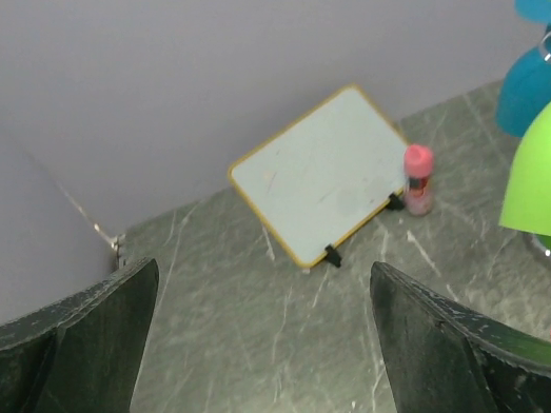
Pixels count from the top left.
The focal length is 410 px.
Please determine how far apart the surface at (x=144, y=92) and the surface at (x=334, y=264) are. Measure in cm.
42.6
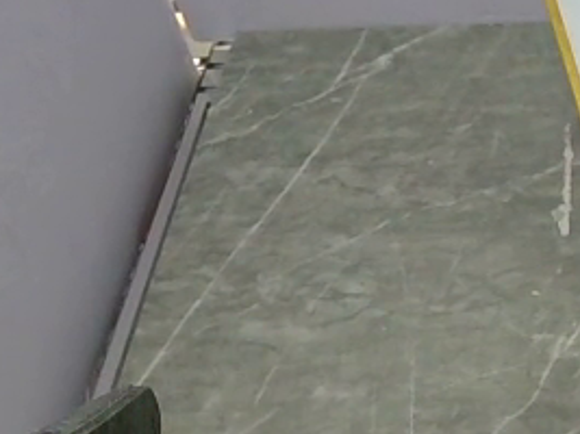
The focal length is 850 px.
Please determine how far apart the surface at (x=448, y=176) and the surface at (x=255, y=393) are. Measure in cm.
20.6
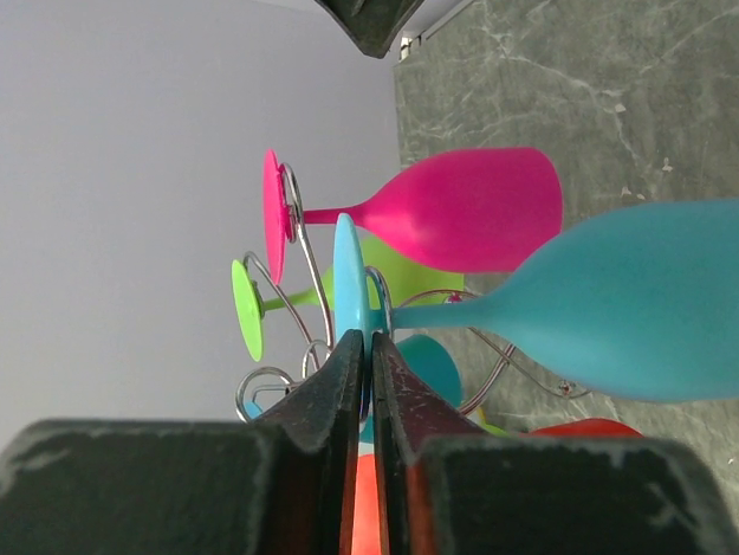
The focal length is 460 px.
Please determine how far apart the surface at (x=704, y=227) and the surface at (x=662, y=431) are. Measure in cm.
34.9
